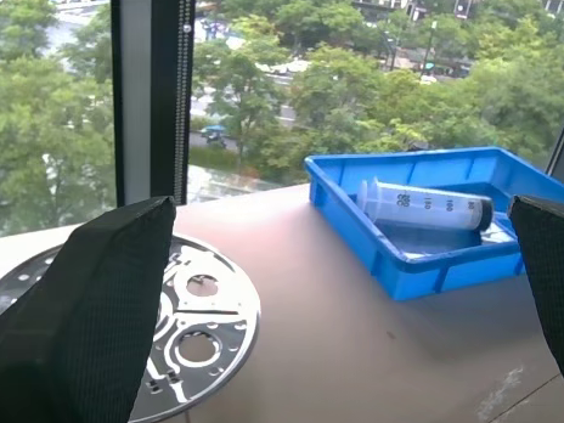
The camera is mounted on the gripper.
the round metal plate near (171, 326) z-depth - 352 mm
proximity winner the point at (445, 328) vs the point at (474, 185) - the point at (445, 328)
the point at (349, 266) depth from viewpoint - 518 mm
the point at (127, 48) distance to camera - 667 mm
